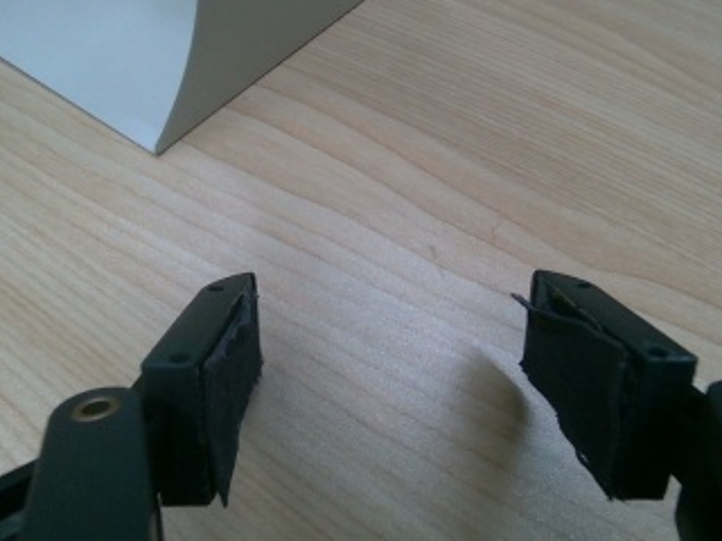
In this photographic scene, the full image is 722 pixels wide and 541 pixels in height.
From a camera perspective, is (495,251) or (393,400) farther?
(495,251)

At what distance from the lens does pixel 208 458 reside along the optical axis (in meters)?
0.065

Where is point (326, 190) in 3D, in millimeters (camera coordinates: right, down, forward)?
(-10, -22, 136)

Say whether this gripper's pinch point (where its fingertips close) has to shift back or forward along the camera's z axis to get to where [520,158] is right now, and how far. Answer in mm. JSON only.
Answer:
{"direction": "forward", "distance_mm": 38}

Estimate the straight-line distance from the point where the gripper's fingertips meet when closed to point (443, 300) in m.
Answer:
0.017

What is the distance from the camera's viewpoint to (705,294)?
132mm

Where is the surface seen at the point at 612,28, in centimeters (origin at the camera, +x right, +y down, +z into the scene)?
(9.9, -9.5, 19.3)

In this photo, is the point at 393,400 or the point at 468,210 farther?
the point at 468,210

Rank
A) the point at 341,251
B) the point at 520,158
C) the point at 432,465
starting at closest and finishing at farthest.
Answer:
the point at 432,465 → the point at 341,251 → the point at 520,158

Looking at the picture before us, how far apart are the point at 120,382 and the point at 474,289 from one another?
85mm

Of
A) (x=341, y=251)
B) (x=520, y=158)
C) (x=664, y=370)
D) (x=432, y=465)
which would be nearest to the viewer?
(x=664, y=370)

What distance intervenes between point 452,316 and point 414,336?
0.037 ft

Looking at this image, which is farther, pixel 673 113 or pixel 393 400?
pixel 673 113

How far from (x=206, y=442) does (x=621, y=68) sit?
0.190m

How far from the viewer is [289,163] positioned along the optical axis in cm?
14.0

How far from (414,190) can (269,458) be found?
0.265 ft

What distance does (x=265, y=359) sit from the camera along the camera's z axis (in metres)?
0.110

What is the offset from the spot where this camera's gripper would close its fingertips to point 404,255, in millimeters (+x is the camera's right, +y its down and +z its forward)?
(4, -10, 16)

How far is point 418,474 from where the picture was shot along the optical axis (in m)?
0.101

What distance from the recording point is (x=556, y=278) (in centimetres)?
9.0

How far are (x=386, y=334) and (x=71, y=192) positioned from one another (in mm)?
90

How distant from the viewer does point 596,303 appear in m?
0.080

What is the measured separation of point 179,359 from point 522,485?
7.6 cm

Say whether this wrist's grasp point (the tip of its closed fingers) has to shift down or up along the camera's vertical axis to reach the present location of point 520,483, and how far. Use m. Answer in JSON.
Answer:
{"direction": "down", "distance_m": 0.038}

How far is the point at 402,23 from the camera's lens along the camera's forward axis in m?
0.180

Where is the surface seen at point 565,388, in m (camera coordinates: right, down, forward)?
(0.034, 0.020, 0.083)

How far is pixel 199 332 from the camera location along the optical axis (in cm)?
7.0
